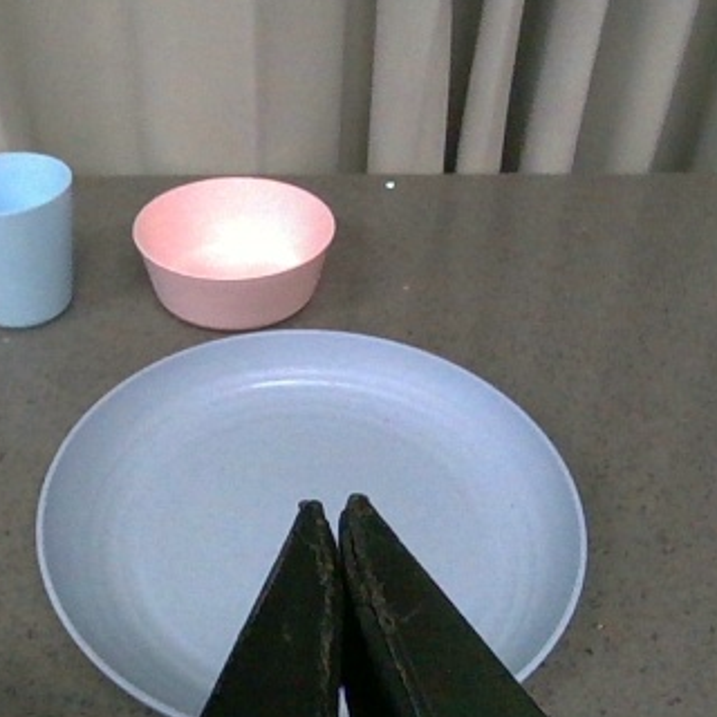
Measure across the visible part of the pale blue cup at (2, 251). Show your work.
Actual size ≈ 10.2 cm
Edges: (0, 153), (4, 325)
Size in the image = sqrt((4 - 0)^2 + (325 - 153)^2) = 172 px
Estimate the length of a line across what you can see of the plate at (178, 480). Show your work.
Actual size ≈ 22.0 cm
Edges: (38, 555), (573, 479)
Size in the image = sqrt((573 - 38)^2 + (555 - 479)^2) = 540 px
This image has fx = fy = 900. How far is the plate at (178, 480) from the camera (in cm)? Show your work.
Depth = focal length * actual size / size in the image = 900 * 22.0 / 540 = 36.7 cm
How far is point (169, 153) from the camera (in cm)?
68.6
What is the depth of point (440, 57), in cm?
62.6
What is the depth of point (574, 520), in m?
0.36
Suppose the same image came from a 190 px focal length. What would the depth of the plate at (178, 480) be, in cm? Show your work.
Depth = focal length * actual size / size in the image = 190 * 22.0 / 540 = 7.7 cm
